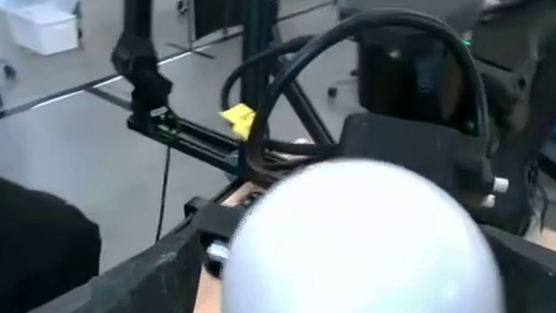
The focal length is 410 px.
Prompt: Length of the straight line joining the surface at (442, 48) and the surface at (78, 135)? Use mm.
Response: Best guess: 2191 mm.

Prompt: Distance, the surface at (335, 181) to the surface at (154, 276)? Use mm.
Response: Roughly 46 mm.

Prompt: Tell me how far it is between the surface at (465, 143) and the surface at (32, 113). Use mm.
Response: I get 2498 mm.

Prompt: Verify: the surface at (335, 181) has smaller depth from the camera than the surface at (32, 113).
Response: yes

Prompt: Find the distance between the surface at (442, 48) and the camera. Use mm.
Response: Close to 204 mm.

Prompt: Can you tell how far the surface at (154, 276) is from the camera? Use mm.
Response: Maybe 83 mm.

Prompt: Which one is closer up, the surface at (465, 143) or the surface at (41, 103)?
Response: The surface at (465, 143).

